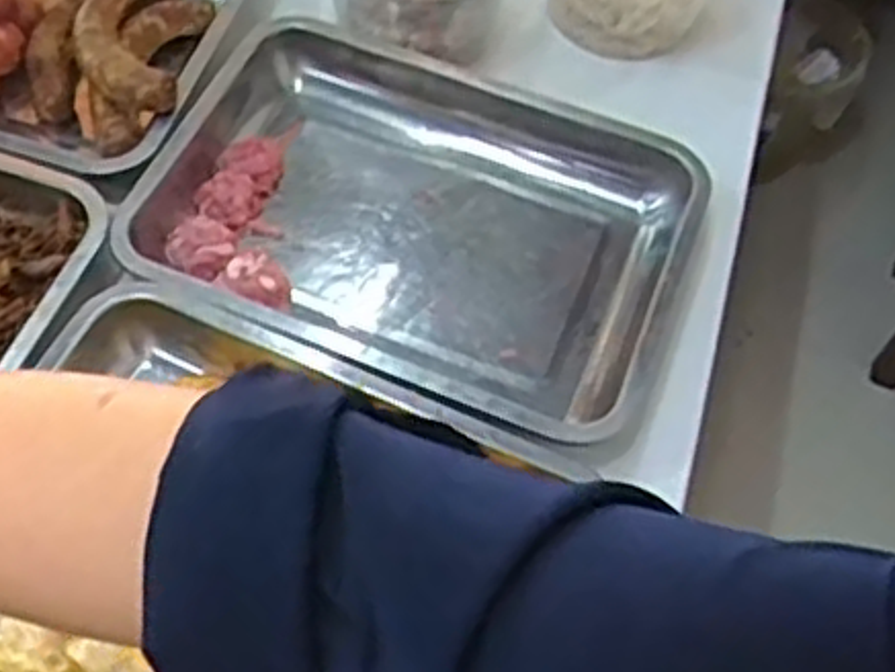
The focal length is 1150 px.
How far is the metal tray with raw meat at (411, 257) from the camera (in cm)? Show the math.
Opposite edges: (176, 127), (665, 314)
Real span ≈ 36.0 cm
Span in the image = sqrt((665 - 176)^2 + (314 - 127)^2) = 524 px
Distance = focal length * real span / span in the image = 1150 * 36.0 / 524 = 79.0 cm
